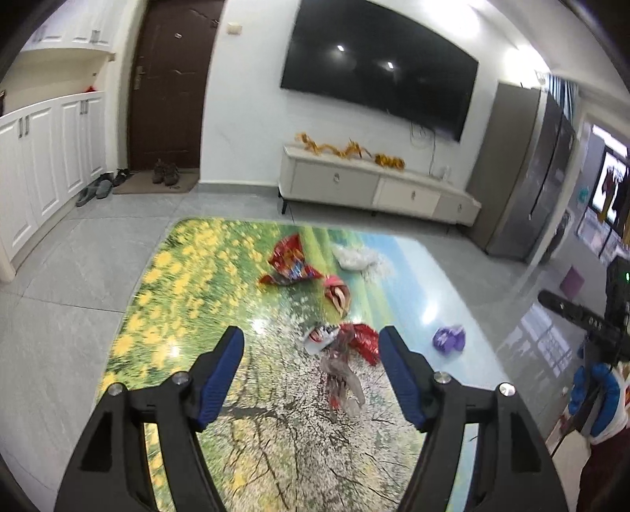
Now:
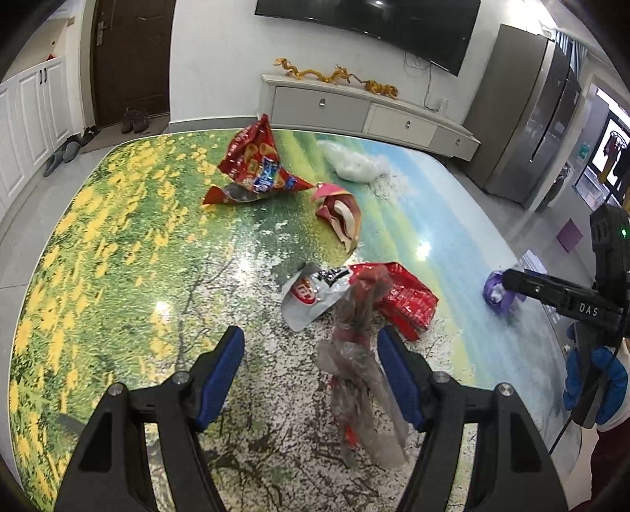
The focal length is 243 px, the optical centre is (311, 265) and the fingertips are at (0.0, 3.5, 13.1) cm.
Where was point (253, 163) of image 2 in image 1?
[288, 260]
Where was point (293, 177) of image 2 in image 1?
[312, 270]
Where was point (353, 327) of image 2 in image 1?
[339, 353]
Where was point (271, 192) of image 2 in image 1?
[299, 279]
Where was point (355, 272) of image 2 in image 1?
[342, 327]
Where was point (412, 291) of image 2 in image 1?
[373, 339]
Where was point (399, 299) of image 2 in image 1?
[366, 343]
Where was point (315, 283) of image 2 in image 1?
[321, 332]
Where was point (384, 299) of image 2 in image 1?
[357, 341]
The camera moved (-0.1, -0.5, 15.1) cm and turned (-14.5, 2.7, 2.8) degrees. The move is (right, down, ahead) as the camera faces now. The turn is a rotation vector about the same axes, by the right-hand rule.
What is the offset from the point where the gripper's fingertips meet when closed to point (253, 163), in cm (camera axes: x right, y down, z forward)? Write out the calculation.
Match in image 1: (288, 260)
Lens distortion: too large to triangulate
Depth by eye ~ 19.9 cm
Right of the camera ~ -5.2 cm
Down from the camera ~ -9.1 cm
Offset = (right, down, depth) - fingertips = (-5.2, -9.1, 19.9) - (0.0, 3.5, 13.1) = (-5.2, -12.6, 6.8) cm
Between the fingers? no
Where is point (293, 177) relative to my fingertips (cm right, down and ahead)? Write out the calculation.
Match in image 1: (312, 270)
Lens distortion: too large to triangulate
Depth by eye ~ 20.2 cm
Right of the camera ~ -1.6 cm
Down from the camera ~ -7.7 cm
Offset = (right, down, depth) - fingertips = (-1.6, -7.7, 20.2) - (0.0, 3.5, 13.1) = (-1.6, -11.2, 7.1) cm
Between the fingers? no
